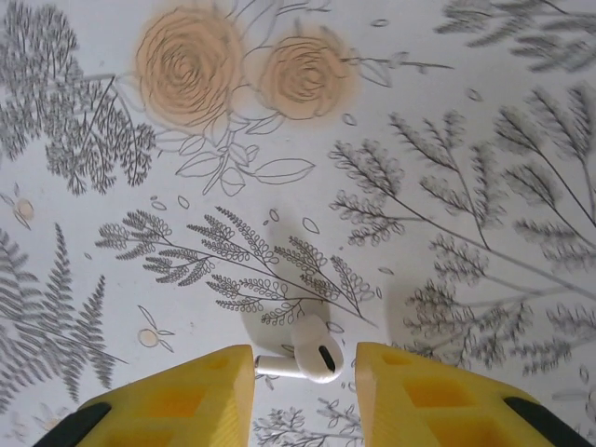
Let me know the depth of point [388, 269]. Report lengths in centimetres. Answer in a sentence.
The camera is separated from point [388, 269] by 12.1 centimetres.
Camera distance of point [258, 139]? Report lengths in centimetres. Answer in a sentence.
Relative to the camera, point [258, 139] sits at a depth of 12.4 centimetres.
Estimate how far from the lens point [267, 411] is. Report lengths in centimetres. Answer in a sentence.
The z-distance from the camera to point [267, 411] is 13.9 centimetres.
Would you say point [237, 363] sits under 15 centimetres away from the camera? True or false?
true
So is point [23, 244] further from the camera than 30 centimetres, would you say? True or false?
false
